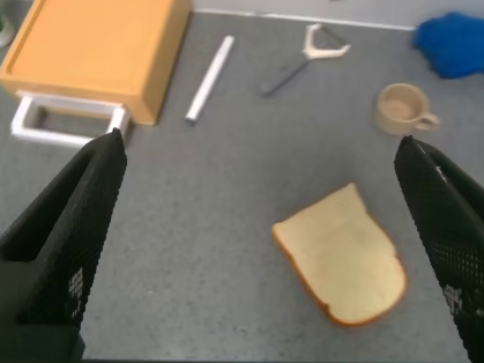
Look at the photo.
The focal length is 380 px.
the bread slice at x=335, y=244 width estimate (inches):
4
est. distance the white handle at x=24, y=119 to the bread slice at x=335, y=244 (inches):
16
distance camera to the bread slice at x=335, y=244 (inches):
16
